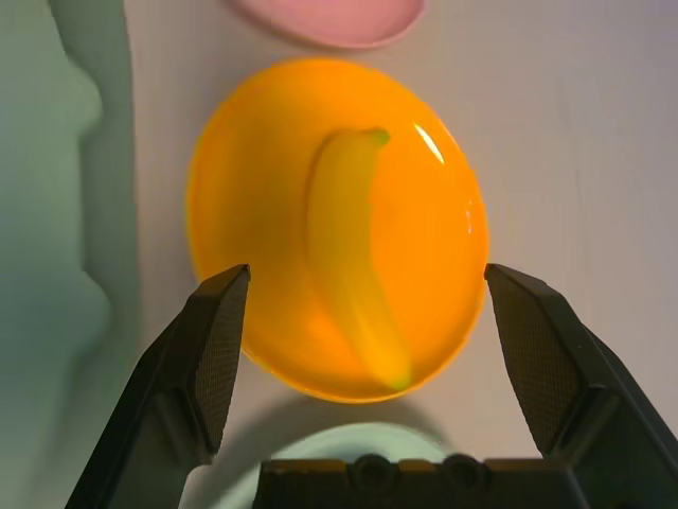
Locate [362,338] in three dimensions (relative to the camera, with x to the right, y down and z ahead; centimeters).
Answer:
(1.6, 4.7, 23.3)

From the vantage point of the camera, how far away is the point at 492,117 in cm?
31.2

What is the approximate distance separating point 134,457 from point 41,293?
0.442 ft

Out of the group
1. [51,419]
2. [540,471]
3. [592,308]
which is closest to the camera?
[540,471]

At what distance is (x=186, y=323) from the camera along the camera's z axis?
3.64 inches

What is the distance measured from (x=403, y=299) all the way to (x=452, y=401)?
73 millimetres

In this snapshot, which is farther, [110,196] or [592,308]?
[592,308]

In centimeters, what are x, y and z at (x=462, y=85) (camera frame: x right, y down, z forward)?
(9.4, -12.3, 30.3)

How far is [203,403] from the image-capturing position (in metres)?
0.084

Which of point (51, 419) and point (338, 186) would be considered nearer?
point (51, 419)

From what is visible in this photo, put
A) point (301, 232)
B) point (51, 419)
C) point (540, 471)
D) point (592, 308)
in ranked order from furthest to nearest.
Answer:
point (592, 308)
point (301, 232)
point (51, 419)
point (540, 471)

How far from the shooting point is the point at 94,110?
0.188 metres

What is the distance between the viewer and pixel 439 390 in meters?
0.254

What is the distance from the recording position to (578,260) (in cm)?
33.4

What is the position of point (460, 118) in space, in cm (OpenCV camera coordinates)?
(9.1, -9.7, 29.7)

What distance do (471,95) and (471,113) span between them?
0.015 meters

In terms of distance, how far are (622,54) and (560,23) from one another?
9.4 cm

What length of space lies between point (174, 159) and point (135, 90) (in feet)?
0.119

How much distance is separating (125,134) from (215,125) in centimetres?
4.2

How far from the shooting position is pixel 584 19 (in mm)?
392

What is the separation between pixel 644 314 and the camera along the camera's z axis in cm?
36.1

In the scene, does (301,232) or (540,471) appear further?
(301,232)

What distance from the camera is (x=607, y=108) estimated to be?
15.18 inches
